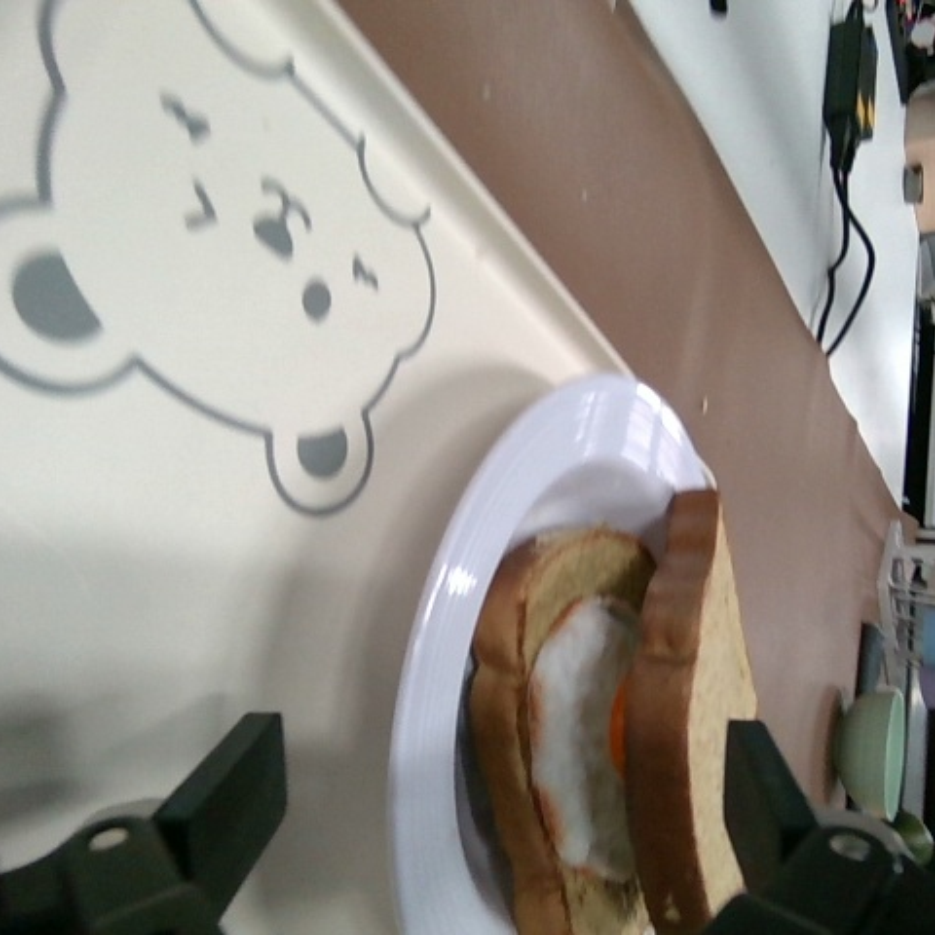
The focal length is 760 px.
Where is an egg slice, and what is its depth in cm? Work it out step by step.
Position in the image: (581, 667)
Opposite edges: (580, 867), (583, 600)
Span in pixels = sqrt((583 - 580)^2 + (867 - 600)^2) = 267 px
Real span: about 8.4 cm
Depth = focal length * real span / span in pixels = 760 * 8.4 / 267 = 23.9 cm
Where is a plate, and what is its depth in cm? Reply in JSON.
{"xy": [598, 452], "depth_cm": 26.0}
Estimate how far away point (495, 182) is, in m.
0.260
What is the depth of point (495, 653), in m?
0.231
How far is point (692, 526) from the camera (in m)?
0.292
